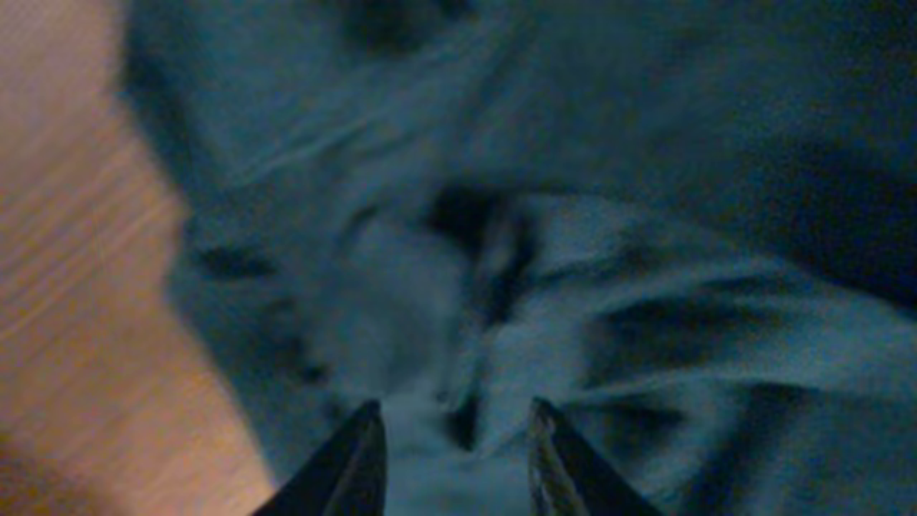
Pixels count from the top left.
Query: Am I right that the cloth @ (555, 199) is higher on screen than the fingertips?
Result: Yes.
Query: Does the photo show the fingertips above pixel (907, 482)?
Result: Yes.
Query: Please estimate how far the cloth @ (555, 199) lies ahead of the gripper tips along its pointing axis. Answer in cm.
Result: Approx. 5.8 cm.
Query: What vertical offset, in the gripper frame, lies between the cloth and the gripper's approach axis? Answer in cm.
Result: Estimate: 2.8 cm up.
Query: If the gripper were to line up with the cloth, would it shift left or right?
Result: Right for the cloth.
